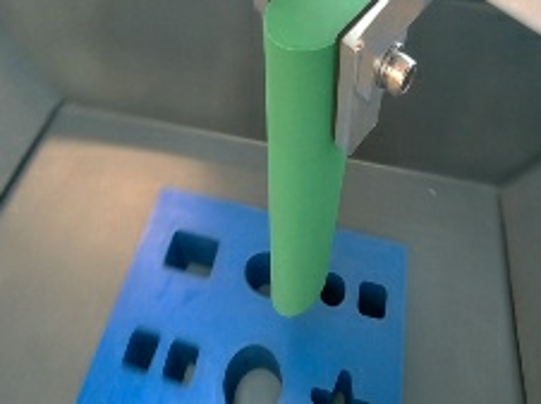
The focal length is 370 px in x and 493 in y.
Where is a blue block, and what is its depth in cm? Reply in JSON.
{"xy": [192, 316], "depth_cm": 29.4}
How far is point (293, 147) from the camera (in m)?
0.14
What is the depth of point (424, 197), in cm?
40.7
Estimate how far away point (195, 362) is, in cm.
30.5
